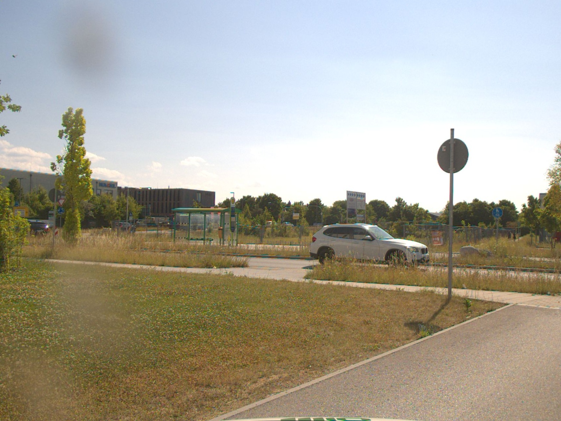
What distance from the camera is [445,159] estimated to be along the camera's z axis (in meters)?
10.1

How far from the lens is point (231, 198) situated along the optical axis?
37810mm

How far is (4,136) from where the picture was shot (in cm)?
1436

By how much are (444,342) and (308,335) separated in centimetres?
163

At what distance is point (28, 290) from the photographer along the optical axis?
9794 millimetres

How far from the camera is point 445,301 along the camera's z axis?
377 inches

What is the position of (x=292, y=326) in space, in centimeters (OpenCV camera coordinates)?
(15, 141, 724)

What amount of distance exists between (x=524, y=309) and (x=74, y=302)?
7051 mm

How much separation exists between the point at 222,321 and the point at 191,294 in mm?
2443

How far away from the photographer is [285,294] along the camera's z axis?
999 cm

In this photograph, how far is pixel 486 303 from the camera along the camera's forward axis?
31.5 ft

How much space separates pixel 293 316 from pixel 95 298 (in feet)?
10.9

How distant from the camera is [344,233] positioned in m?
21.3

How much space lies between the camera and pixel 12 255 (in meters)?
13.3

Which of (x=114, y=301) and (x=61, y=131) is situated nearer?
(x=114, y=301)

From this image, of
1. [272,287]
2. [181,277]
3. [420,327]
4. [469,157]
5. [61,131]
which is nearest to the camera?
[420,327]

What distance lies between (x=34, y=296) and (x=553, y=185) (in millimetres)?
32250

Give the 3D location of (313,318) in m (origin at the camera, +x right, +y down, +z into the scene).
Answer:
(0.47, 1.43, 7.86)

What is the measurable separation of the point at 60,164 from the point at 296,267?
11079 mm

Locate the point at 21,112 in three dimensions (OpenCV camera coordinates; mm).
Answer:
(-6396, -2321, 14163)

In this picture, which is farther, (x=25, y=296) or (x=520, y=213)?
(x=520, y=213)

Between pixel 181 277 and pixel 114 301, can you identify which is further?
pixel 181 277

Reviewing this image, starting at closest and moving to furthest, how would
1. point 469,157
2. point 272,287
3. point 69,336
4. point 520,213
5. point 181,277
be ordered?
point 69,336 → point 469,157 → point 272,287 → point 181,277 → point 520,213
